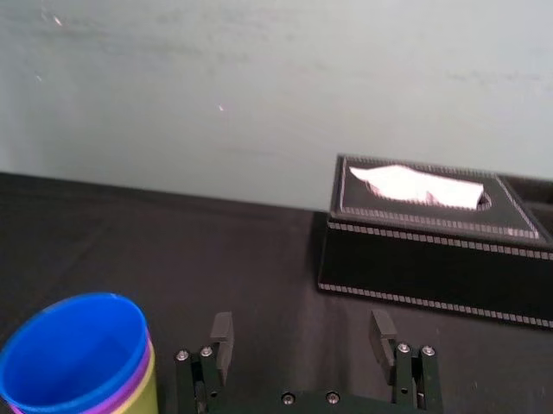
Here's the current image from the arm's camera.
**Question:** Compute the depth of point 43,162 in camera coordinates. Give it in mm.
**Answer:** About 832 millimetres.

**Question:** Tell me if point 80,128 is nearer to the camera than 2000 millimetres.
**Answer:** Yes.

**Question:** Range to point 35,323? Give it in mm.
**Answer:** About 177 millimetres.

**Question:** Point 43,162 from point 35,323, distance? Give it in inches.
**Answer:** About 32.2 inches.

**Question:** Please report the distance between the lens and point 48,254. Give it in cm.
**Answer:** About 36.8 centimetres.

